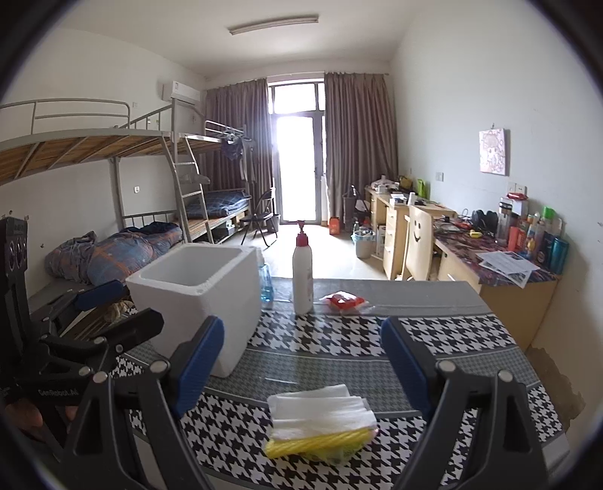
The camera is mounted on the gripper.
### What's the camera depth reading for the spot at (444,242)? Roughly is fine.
0.9 meters

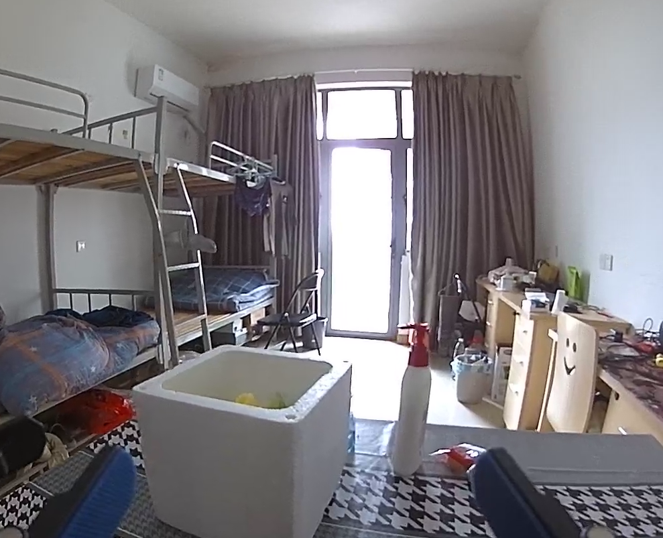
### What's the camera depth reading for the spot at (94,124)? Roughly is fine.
2.1 meters

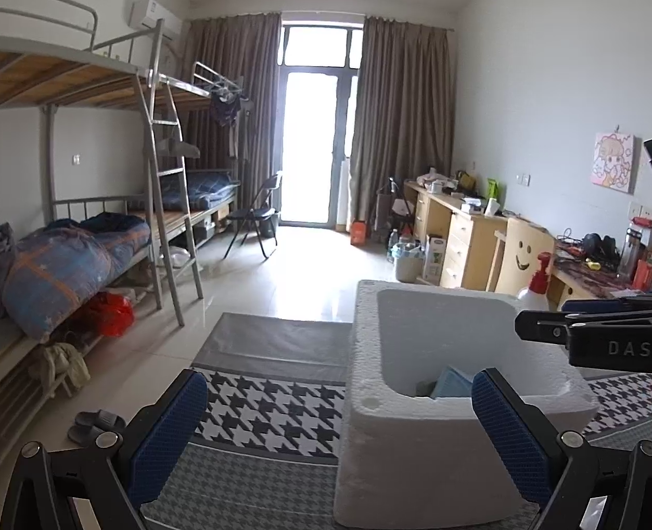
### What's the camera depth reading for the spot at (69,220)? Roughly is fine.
1.7 meters

